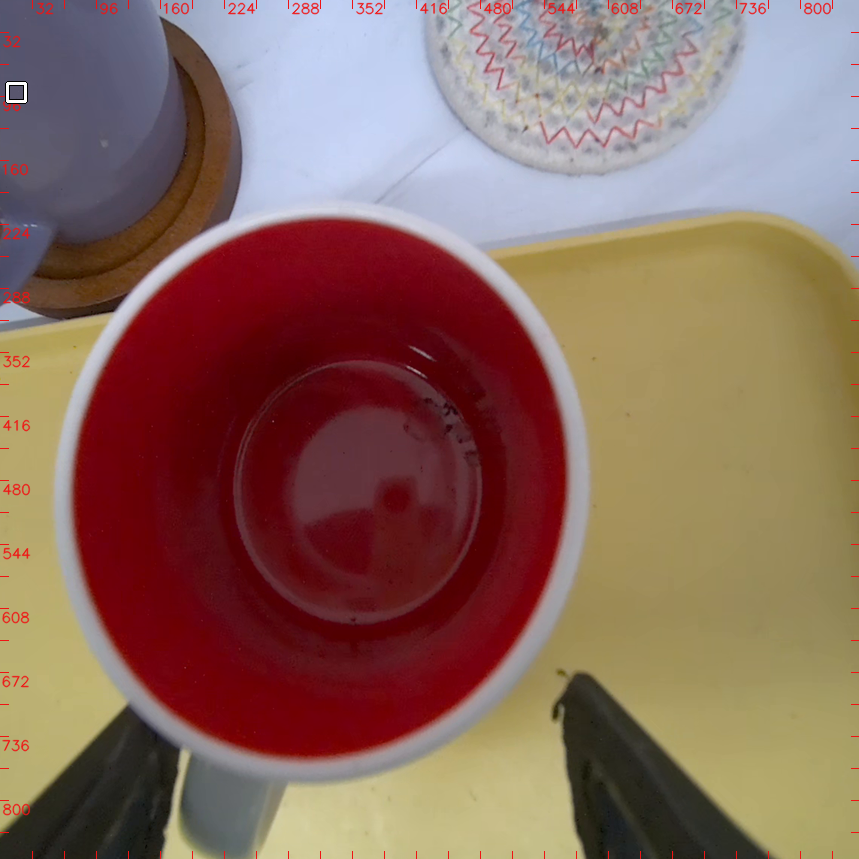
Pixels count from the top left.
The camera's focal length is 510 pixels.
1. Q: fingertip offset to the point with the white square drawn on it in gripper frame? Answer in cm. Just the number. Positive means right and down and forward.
(-7.8, -9.7, 7.4)
